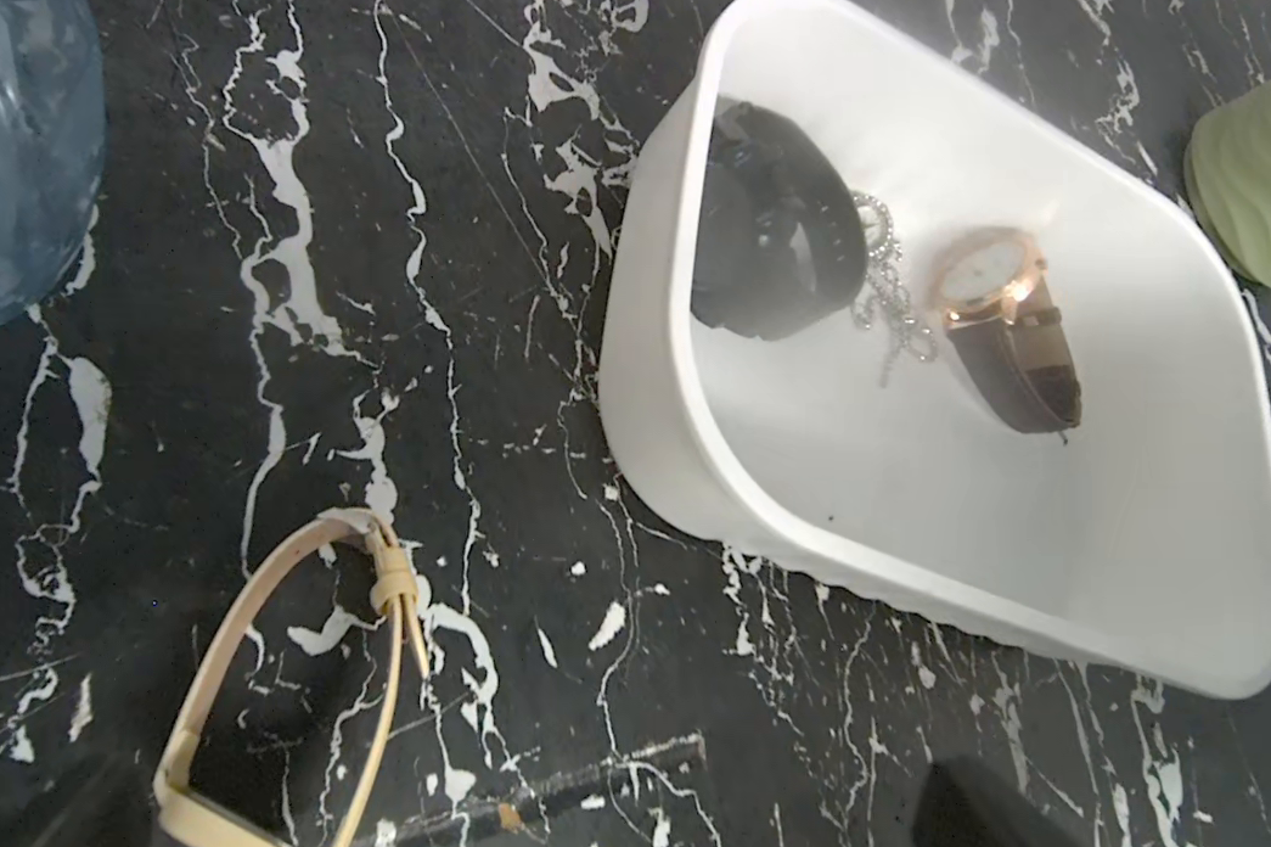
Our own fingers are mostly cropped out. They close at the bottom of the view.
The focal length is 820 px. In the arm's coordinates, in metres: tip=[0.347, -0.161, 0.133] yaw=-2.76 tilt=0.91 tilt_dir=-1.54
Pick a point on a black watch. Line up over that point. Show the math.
Black watch: pixel (772, 242)
Spot straight below the gripper: (337, 729)
Error right in the picture: about 0.104 m
Error up in the picture: about 0.120 m
Picture right, in the arm's axes = (cos(yaw), sin(yaw)) = (cos(-2.76), sin(-2.76)) = (-0.928, -0.372)
Picture up, in the arm's axes = (-sin(yaw), cos(yaw)) = (0.372, -0.928)
Move = error right * picture right + error up * picture up = 0.104 * (-0.928, -0.372) + 0.120 * (0.372, -0.928) = (-0.052, -0.150) m
Target = tip + move = (0.347, -0.161) + (-0.052, -0.150) = (0.295, -0.311) m
Length of the move = sqrt((-0.052)^2 + (-0.150)^2) = 0.159 m
Lined up to begin with (within 0.02 m)? 0.159 >= 0.02, so no
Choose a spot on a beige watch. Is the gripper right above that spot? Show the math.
Beige watch: pixel (280, 711)
Spot straight below the gripper: (337, 729)
Error right in the picture: about -0.014 m
Error up in the picture: about 0.003 m
Picture right, in the arm's axes = (cos(yaw), sin(yaw)) = (cos(-2.76), sin(-2.76)) = (-0.928, -0.372)
Picture up, in the arm's axes = (-sin(yaw), cos(yaw)) = (0.372, -0.928)
Move = error right * picture right + error up * picture up = -0.014 * (-0.928, -0.372) + 0.003 * (0.372, -0.928) = (0.014, 0.002) m
Target = tip + move = (0.347, -0.161) + (0.014, 0.002) = (0.361, -0.159) m
Length of the move = sqrt(0.014^2 + 0.002^2) = 0.014 m
Lined up (within 0.02 m)? 0.014 < 0.02, so yes
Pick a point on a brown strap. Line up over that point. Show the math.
Brown strap: pixel (1001, 307)
Spot straight below the gripper: (337, 729)
Error right in the picture: about 0.224 m
Error up in the picture: about 0.128 m
Picture right, in the arm's axes = (cos(yaw), sin(yaw)) = (cos(-2.76), sin(-2.76)) = (-0.928, -0.372)
Picture up, in the arm's axes = (-sin(yaw), cos(yaw)) = (0.372, -0.928)
Move = error right * picture right + error up * picture up = 0.224 * (-0.928, -0.372) + 0.128 * (0.372, -0.928) = (-0.160, -0.202) m
Target = tip + move = (0.347, -0.161) + (-0.160, -0.202) = (0.187, -0.363) m
Length of the move = sqrt((-0.160)^2 + (-0.202)^2) = 0.258 m
Lined up to begin with (within 0.02 m)? 0.258 >= 0.02, so no
